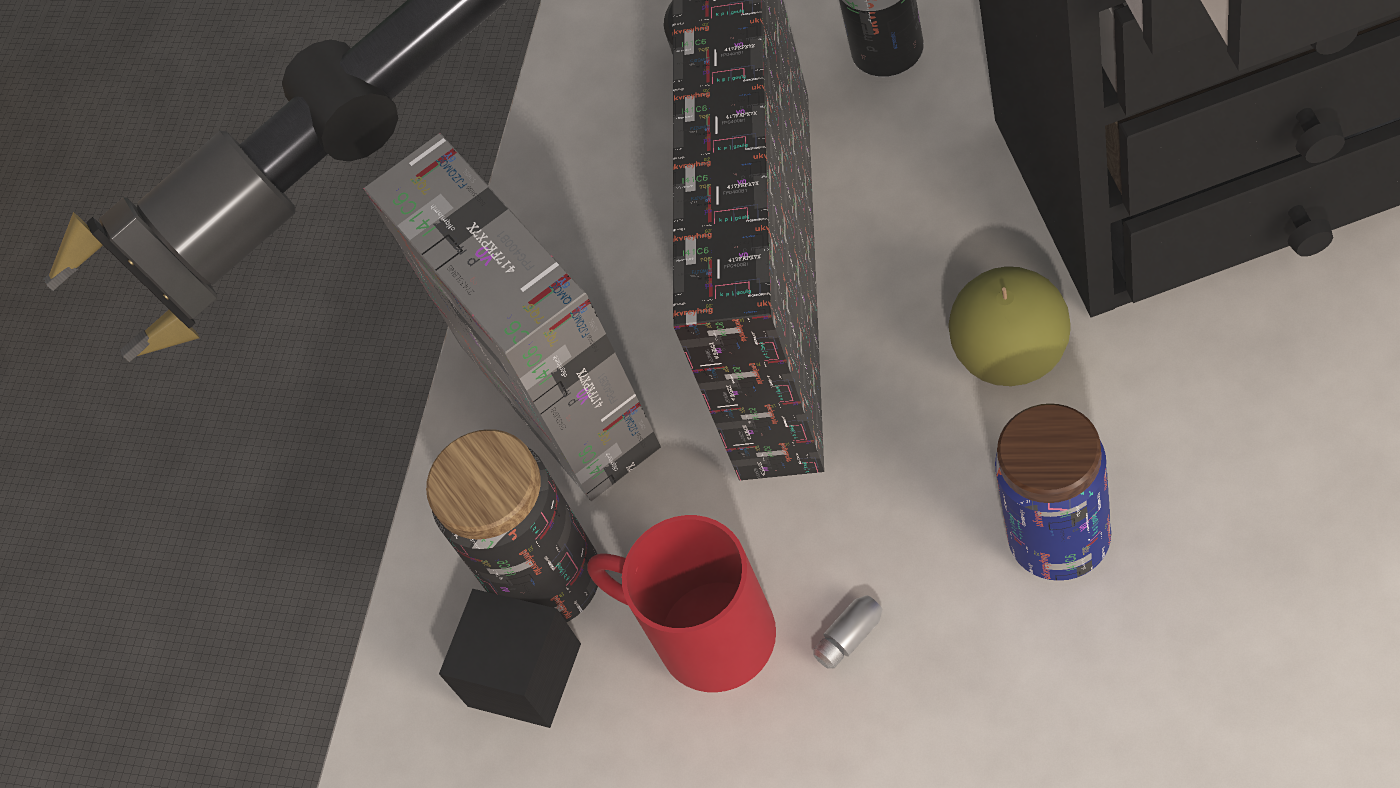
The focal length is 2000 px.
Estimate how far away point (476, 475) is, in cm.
117.9
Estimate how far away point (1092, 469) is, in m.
1.130
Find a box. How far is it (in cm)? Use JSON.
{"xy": [516, 314], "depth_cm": 116.9}
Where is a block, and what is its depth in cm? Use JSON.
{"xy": [510, 657], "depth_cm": 122.0}
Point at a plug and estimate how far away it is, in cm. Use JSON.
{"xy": [848, 631], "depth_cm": 122.4}
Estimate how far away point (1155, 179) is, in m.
1.182
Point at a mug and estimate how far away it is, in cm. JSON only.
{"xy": [691, 592], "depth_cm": 127.6}
